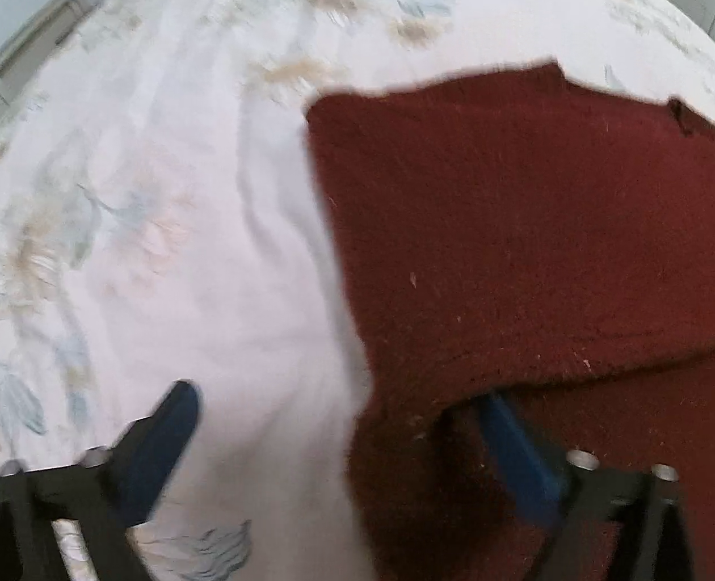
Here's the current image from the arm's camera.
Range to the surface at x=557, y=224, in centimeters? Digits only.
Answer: 13.6
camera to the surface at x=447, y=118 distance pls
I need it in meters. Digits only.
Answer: 0.161
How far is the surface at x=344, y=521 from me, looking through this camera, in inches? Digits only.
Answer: 4.5
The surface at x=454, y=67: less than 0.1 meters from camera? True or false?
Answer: False
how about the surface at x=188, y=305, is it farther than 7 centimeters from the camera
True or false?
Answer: True
